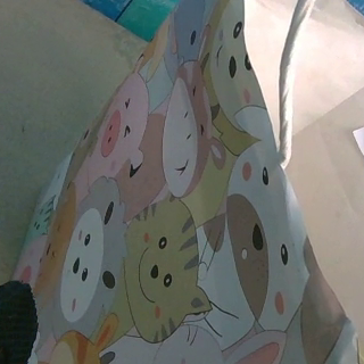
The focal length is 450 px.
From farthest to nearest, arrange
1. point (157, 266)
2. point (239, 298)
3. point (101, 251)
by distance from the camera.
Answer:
point (101, 251), point (157, 266), point (239, 298)

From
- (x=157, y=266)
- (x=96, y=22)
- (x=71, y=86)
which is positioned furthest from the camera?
(x=96, y=22)

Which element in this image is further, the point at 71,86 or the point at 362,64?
the point at 71,86

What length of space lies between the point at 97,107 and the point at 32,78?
0.064 metres

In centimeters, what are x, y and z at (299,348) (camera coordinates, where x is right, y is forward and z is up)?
(2.6, 9.7, -3.6)

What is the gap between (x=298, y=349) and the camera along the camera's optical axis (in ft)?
0.320

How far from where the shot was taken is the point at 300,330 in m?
0.097

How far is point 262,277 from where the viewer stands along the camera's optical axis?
0.112 metres

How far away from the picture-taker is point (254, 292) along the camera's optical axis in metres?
0.115

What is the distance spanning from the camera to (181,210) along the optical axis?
15.7cm

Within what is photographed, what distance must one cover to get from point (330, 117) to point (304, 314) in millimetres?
194

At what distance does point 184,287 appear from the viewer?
0.145m

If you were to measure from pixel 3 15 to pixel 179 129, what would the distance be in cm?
33.4

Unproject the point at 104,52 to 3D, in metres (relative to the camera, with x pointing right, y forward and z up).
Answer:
(-0.084, 0.485, 0.141)

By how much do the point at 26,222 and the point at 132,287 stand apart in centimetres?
20.5

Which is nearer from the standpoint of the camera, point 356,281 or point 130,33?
point 356,281

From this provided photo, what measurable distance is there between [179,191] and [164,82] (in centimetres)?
5.7

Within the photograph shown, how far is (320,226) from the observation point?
0.878 feet

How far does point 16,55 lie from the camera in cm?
41.4

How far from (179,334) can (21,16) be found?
39.4 centimetres

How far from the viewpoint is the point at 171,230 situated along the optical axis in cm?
15.9

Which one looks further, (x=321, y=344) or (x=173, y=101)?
(x=173, y=101)

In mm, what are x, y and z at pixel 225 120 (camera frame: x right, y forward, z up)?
(13, 134, 19)
